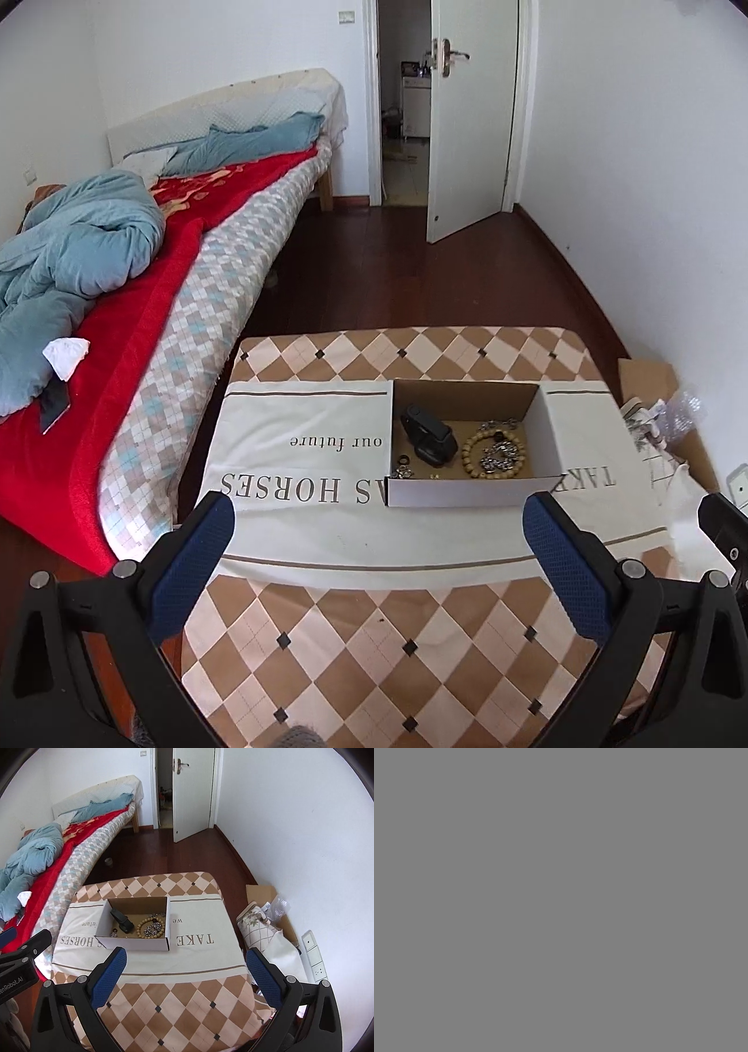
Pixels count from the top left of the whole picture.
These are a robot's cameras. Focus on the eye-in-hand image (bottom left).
Is the open white cardboard box at column 133, row 944 out past 100 mm from the camera? (yes/no)
Yes.

Is the black watch at column 123, row 922 out past 200 mm from the camera? (yes/no)
Yes.

Is the point at column 173, row 997 out past 130 mm from the camera? (yes/no)
Yes.

Is the point at column 158, row 930 out past 190 mm from the camera? (yes/no)
Yes.

